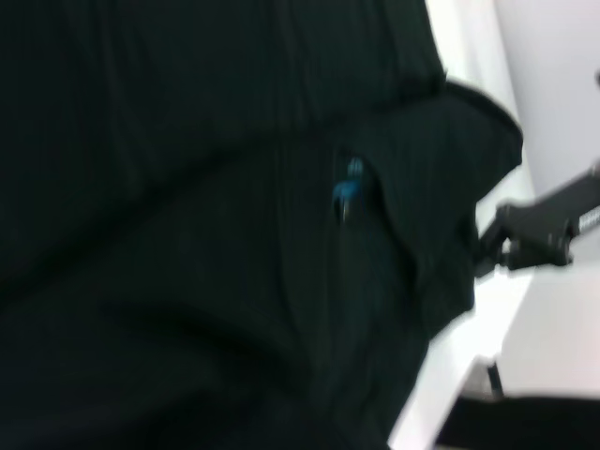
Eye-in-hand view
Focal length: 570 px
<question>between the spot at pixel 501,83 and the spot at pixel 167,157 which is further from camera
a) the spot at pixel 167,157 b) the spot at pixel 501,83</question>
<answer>b</answer>
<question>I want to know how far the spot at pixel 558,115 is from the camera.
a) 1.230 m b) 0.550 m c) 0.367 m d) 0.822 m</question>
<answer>d</answer>
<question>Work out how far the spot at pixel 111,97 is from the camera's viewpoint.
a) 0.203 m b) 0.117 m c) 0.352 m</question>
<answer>a</answer>
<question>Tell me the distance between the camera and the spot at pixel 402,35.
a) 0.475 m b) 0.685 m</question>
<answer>a</answer>
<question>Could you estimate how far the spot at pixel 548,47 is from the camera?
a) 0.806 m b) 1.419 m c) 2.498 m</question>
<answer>a</answer>
